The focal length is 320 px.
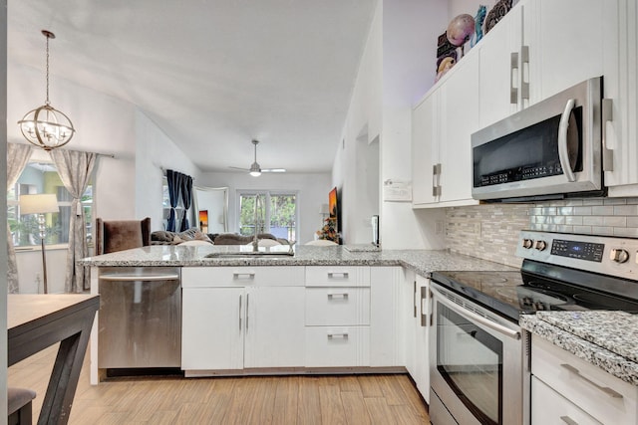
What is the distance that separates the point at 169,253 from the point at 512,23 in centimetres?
253

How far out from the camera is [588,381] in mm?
753

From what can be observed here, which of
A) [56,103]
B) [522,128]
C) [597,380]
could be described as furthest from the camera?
[56,103]

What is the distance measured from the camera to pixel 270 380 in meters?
2.14

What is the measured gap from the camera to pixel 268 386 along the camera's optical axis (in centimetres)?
207

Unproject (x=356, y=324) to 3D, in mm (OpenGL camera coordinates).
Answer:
(247, -746, -2133)

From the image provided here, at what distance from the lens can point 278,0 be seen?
2.58m

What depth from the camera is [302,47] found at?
10.6 feet

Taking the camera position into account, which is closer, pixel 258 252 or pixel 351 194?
pixel 258 252

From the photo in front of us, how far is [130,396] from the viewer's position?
196 cm

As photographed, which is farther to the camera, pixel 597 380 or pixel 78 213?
pixel 78 213

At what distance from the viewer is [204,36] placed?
10.1 feet

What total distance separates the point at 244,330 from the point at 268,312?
197mm

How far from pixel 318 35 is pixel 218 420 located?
10.3 ft

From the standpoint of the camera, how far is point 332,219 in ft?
21.4

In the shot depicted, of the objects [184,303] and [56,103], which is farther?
[56,103]

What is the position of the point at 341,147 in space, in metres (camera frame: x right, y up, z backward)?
(0.43, 1.25, -6.21)

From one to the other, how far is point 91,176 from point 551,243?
230 inches

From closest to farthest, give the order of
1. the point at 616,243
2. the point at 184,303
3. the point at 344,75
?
the point at 616,243, the point at 184,303, the point at 344,75

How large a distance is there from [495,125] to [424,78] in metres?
1.34

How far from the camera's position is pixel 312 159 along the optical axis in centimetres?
809

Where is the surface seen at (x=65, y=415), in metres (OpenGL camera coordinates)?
(-0.89, -0.71, -1.13)

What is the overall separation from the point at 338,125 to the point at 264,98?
158 cm
